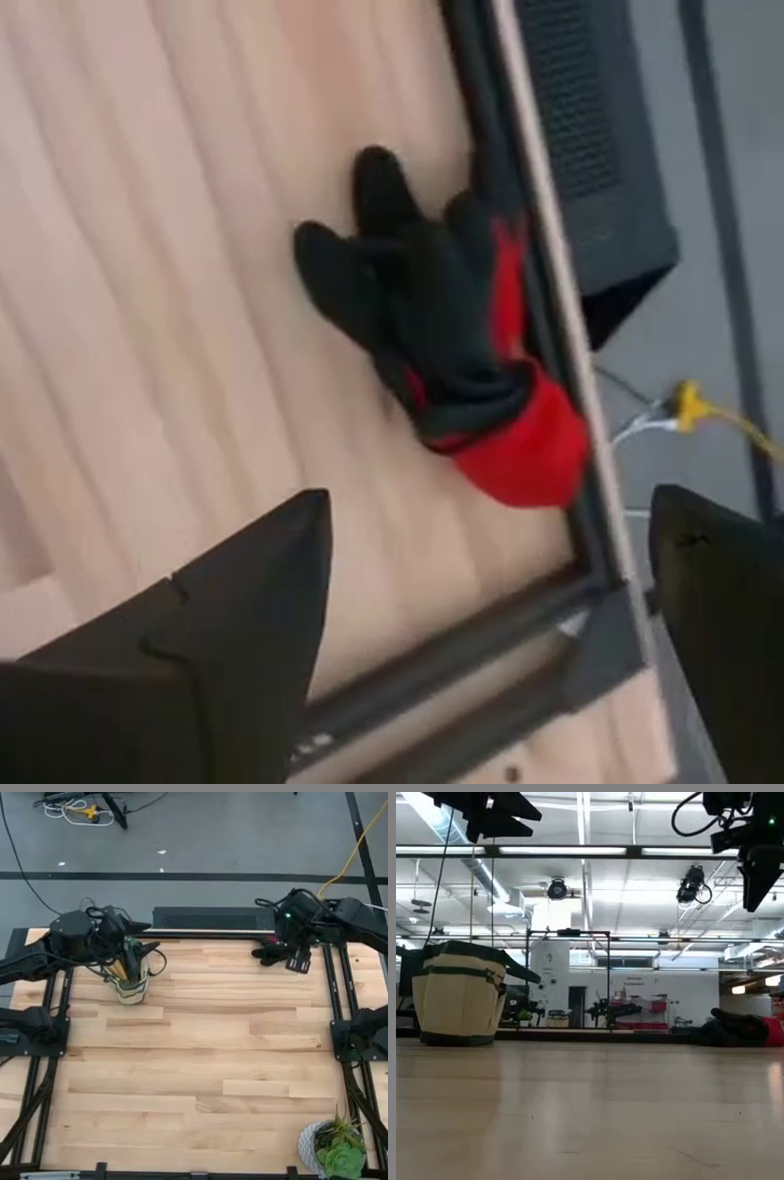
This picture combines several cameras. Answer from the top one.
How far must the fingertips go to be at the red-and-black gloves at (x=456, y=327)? Distance is 8 inches.
